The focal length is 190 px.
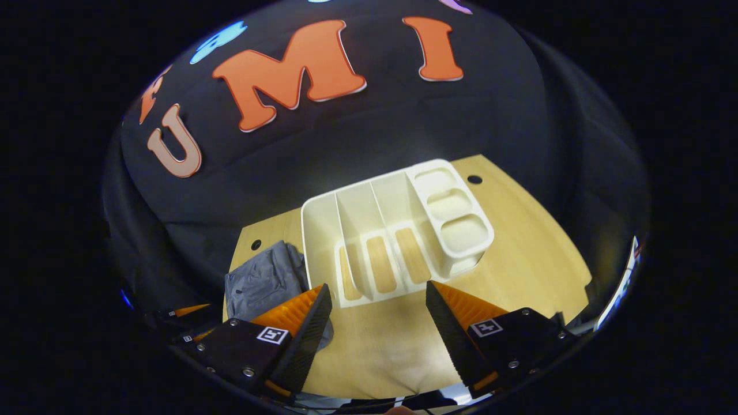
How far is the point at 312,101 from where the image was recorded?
1.227ft

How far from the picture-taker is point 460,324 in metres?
0.07

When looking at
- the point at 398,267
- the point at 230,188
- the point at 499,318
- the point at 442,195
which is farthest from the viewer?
the point at 230,188

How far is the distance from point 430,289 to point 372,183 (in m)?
0.30

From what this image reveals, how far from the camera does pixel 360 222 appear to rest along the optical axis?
48.2cm

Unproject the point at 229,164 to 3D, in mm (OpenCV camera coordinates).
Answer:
(-454, -174, 452)

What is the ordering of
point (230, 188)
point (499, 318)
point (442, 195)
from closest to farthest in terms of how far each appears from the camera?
point (499, 318)
point (442, 195)
point (230, 188)

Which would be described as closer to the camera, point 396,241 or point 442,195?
point 442,195

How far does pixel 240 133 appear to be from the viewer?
37.8cm

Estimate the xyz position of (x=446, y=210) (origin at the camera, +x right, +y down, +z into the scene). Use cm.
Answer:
(14.2, -0.4, 32.3)

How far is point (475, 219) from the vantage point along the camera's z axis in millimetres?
298

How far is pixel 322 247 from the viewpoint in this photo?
1.436 feet

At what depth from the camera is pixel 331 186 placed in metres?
0.64

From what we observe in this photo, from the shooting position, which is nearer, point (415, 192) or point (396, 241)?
point (415, 192)

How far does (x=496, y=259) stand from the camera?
363 millimetres

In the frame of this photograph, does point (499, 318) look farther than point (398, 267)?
No

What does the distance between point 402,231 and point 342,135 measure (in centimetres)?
35.1

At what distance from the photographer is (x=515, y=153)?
63.7cm

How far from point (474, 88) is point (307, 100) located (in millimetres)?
513

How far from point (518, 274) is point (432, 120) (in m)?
0.55

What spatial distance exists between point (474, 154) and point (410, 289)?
0.63 m

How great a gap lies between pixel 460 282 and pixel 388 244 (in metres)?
0.22

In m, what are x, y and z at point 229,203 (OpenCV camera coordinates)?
(-0.549, -0.039, 0.571)
